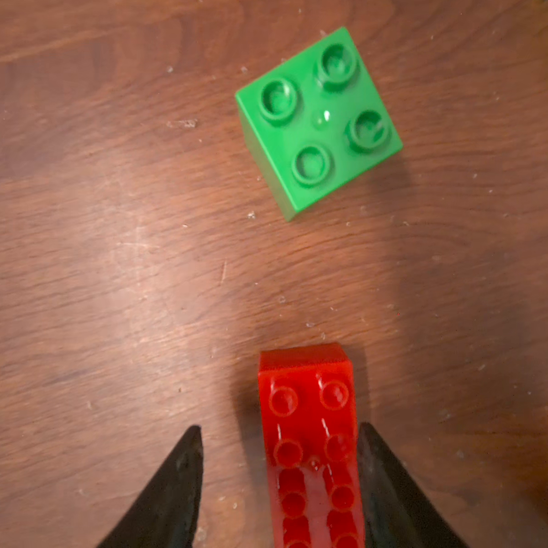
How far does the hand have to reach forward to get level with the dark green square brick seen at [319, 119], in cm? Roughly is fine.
2
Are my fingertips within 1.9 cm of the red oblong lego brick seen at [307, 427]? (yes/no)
yes
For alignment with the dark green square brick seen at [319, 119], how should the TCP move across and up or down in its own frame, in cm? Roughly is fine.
right: 1; up: 8
